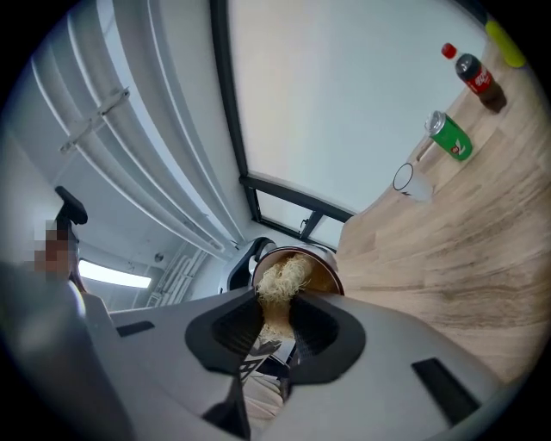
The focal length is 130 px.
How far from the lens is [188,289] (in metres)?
2.41

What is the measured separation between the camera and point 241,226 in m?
1.95

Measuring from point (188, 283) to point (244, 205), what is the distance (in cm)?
216.2

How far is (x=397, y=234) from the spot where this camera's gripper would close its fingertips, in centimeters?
43.1

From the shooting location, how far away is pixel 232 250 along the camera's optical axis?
2287 mm

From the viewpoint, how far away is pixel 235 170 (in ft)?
3.86

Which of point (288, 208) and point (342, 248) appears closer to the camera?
point (342, 248)

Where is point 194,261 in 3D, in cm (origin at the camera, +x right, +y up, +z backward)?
(-172.6, -82.6, -240.8)

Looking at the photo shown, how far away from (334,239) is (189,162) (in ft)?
5.73

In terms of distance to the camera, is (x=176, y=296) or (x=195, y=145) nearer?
(x=195, y=145)

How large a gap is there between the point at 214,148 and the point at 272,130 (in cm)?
43.1

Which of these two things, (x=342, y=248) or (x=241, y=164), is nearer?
(x=342, y=248)

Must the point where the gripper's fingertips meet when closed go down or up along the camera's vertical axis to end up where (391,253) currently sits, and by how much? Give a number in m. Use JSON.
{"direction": "down", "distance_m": 0.043}

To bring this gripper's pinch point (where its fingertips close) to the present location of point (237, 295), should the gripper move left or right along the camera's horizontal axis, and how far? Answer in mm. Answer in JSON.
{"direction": "left", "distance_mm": 21}

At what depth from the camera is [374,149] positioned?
23.40 inches

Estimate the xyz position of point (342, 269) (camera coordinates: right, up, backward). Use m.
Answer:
(0.331, -0.238, -0.598)

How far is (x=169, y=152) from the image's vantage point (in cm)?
64.4

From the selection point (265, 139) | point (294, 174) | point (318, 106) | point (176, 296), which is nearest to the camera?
point (318, 106)

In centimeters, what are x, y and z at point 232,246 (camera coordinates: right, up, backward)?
(-79.9, -45.3, -229.4)

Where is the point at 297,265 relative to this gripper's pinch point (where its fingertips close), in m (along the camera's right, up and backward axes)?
(0.024, 0.016, 0.001)

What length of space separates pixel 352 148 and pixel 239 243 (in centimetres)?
242.8

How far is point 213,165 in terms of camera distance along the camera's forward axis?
35.49 inches

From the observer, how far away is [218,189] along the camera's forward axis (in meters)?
1.15

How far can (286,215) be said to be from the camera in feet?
5.43

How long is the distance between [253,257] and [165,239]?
278.4cm

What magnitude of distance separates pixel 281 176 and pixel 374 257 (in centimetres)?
98.8

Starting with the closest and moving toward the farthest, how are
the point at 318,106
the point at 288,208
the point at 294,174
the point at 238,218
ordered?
the point at 318,106, the point at 294,174, the point at 288,208, the point at 238,218
